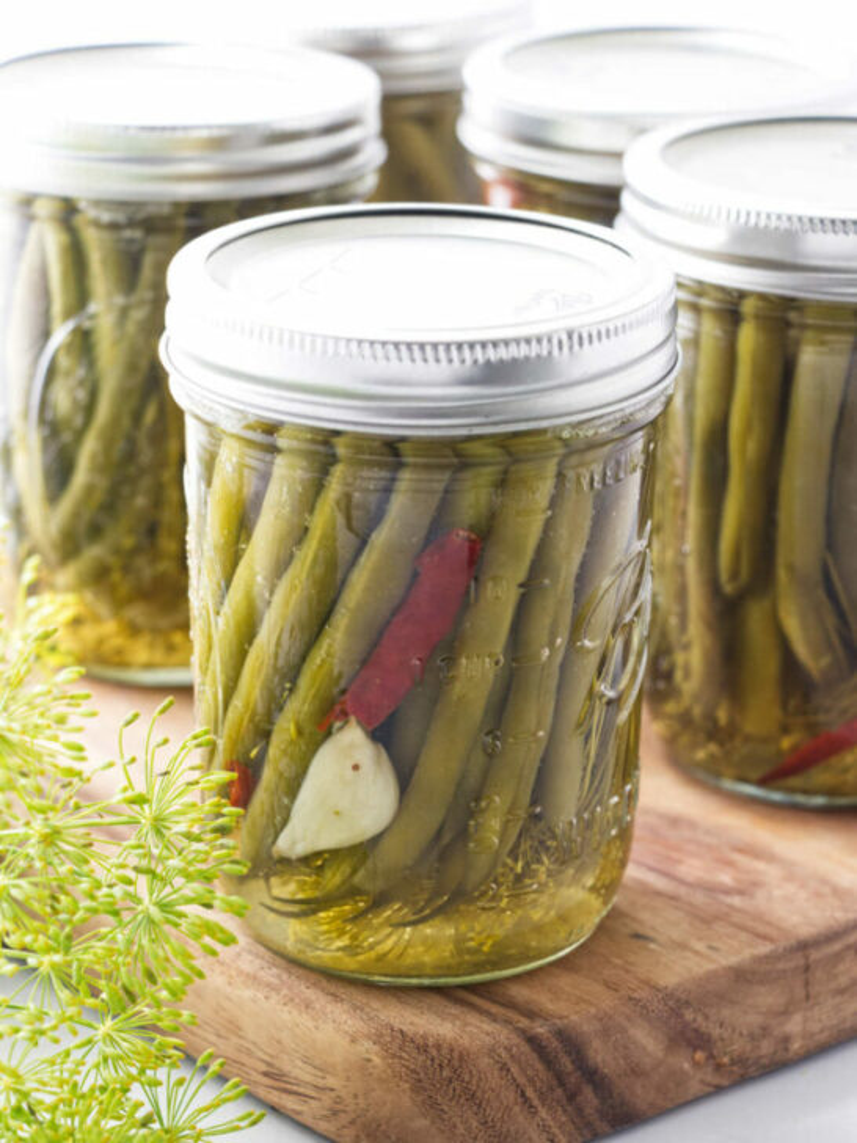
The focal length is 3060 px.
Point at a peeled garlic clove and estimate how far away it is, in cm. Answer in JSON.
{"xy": [341, 796], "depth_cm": 56.7}
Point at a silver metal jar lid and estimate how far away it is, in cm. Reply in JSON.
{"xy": [416, 319], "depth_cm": 55.3}
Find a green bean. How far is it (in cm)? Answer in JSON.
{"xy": [470, 663], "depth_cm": 55.9}
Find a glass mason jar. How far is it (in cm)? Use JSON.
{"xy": [421, 572], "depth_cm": 55.1}
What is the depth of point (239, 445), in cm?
56.5
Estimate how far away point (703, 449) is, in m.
0.64
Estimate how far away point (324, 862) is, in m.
0.58
